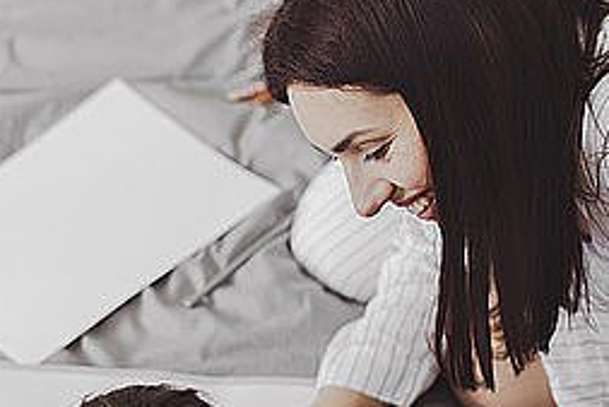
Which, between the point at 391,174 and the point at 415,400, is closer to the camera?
the point at 391,174

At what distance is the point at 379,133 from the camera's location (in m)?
1.04

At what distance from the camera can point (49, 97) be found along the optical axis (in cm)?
148

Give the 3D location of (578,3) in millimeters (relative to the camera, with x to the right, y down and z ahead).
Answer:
(198, -145, 1095)

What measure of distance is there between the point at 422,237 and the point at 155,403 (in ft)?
1.49

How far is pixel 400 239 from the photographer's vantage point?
4.32ft

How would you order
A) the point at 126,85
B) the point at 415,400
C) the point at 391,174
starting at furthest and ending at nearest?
1. the point at 126,85
2. the point at 415,400
3. the point at 391,174

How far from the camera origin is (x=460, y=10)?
3.27 ft

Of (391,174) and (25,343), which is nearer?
(391,174)

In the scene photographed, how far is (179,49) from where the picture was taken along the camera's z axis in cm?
154

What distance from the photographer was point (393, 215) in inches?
52.9

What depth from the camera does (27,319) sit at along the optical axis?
50.8 inches

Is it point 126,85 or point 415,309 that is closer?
point 415,309

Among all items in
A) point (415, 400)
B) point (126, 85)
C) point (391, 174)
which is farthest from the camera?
point (126, 85)

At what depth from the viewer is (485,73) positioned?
101 cm

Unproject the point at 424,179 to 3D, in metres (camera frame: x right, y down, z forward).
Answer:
(0.09, -0.02, 1.07)

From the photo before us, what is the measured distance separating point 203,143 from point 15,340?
0.31 metres

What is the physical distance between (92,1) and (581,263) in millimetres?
653

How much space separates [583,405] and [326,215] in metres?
0.28

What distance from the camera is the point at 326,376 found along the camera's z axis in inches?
48.8

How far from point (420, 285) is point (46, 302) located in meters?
0.34

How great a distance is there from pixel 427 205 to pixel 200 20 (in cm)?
54

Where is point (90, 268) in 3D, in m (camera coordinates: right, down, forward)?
(-0.20, 0.06, 1.34)
